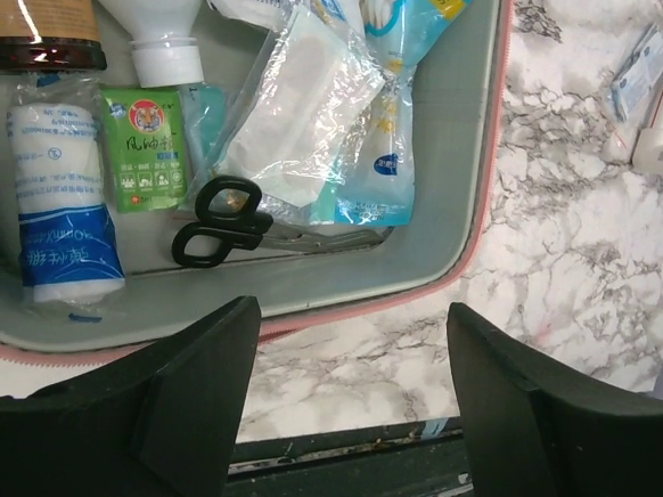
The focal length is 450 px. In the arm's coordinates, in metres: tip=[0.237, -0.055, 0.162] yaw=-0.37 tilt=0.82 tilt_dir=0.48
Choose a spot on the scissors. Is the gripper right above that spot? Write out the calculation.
Scissors: pixel (246, 228)
Going straight down, the gripper lands at: (225, 239)
Error right in the image ≈ 0.012 m
Error up in the image ≈ 0.005 m
Image right, in the arm's axes = (cos(yaw), sin(yaw)) = (cos(-0.37), sin(-0.37)) = (0.932, -0.362)
Image up, in the arm's axes = (-sin(yaw), cos(yaw)) = (0.362, 0.932)
Move = error right × image right + error up × image up = 0.012 × (0.932, -0.362) + 0.005 × (0.362, 0.932) = (0.013, 0.000) m
Target = tip + move = (0.237, -0.055) + (0.013, 0.000) = (0.250, -0.055) m
Length of the move = √(0.013² + 0.000²) = 0.013 m
Lined up (within 0.02 m)? 0.013 < 0.02, so yes
